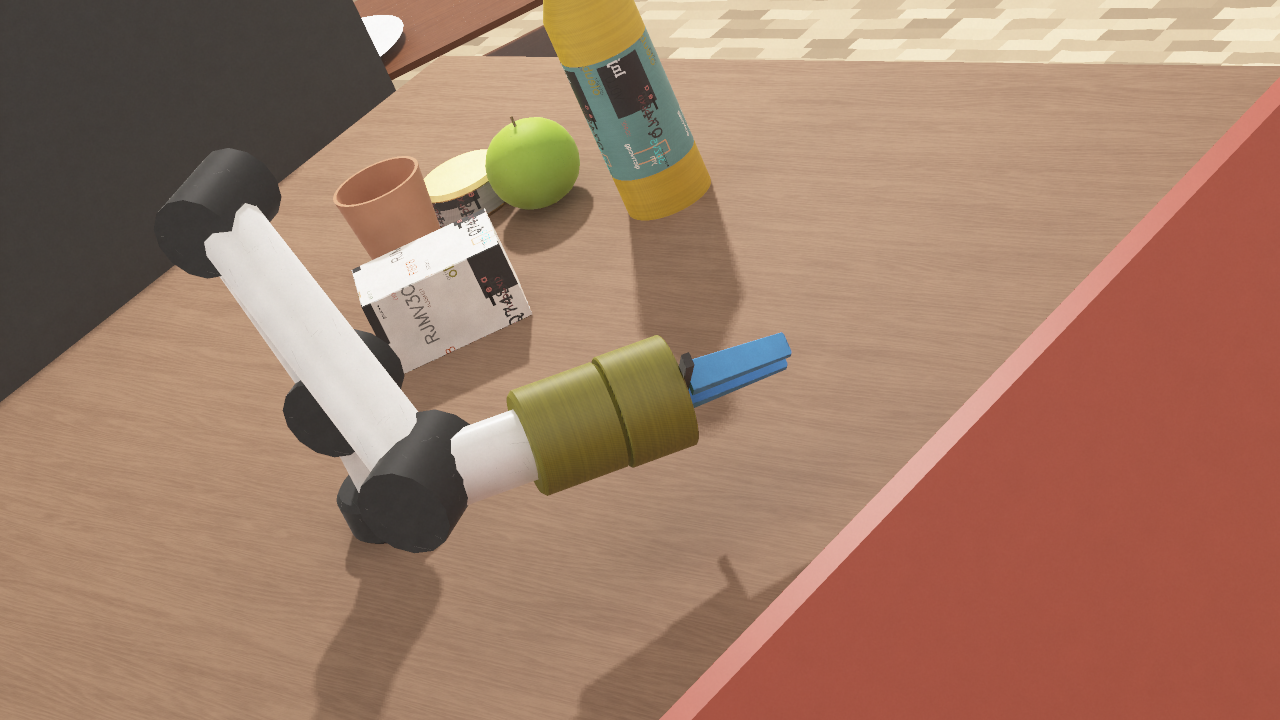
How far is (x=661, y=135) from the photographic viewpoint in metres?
2.333

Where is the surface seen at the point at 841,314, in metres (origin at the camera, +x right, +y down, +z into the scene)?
(0.150, -0.034, 2.101)

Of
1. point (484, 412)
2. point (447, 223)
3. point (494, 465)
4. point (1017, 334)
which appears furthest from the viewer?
point (447, 223)

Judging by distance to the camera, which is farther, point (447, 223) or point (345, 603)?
point (447, 223)

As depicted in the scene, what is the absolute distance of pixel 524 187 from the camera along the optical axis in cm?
243.4

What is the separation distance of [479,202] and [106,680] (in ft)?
2.035

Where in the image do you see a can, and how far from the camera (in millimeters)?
(462, 188), 2490 millimeters

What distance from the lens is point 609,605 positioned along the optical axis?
1.886m

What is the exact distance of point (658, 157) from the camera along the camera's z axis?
92.05 inches

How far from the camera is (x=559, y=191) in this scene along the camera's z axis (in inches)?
96.35

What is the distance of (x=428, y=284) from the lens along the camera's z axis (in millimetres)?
2275

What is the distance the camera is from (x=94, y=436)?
243.7 centimetres

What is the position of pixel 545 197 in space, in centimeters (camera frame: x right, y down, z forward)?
(-8.2, -14.1, 244.4)

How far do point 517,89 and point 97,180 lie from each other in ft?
1.392

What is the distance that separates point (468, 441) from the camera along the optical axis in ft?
6.018

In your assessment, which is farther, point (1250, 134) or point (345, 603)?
point (345, 603)

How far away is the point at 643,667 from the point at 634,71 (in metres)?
0.660

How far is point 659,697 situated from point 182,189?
0.509 meters
